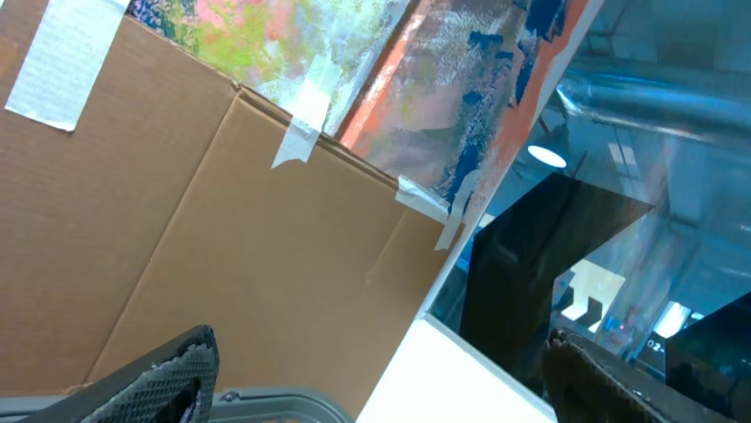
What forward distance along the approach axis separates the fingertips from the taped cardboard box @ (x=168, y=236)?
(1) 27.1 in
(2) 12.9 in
(2) 12.9 in

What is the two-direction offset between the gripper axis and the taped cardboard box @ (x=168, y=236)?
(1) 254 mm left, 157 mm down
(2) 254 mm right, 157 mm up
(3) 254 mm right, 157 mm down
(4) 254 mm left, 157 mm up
(1) 254 mm left, 157 mm down

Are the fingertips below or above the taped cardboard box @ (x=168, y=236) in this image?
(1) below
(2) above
(1) below

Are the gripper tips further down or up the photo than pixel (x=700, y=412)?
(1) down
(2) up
(2) up

